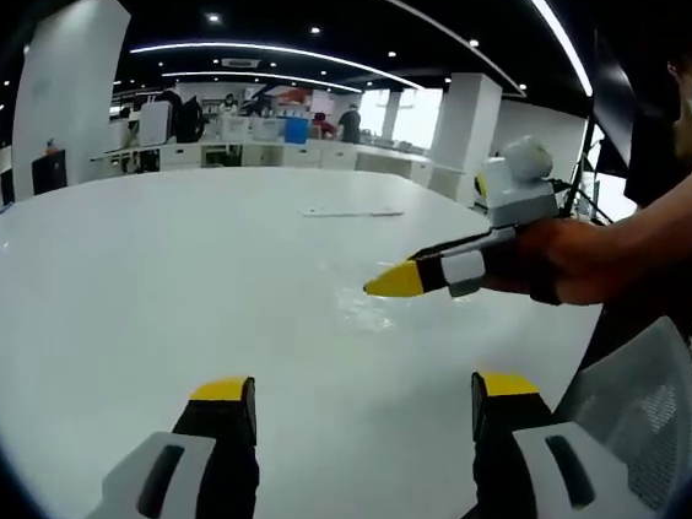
Input: How far does the camera sit from the surface at column 292, row 129?
Output: 7.2 ft
Input: How much distance separates the camera from the surface at column 227, row 74?
Output: 14.3 ft
Input: i need the depth for the surface at column 474, row 95
Output: 11.2 ft
Input: At what distance from the camera does the surface at column 176, row 131 appear?
Output: 5.5 ft
Input: Which has the lower depth value, the surface at column 399, row 138 or the surface at column 390, row 322?
Output: the surface at column 390, row 322
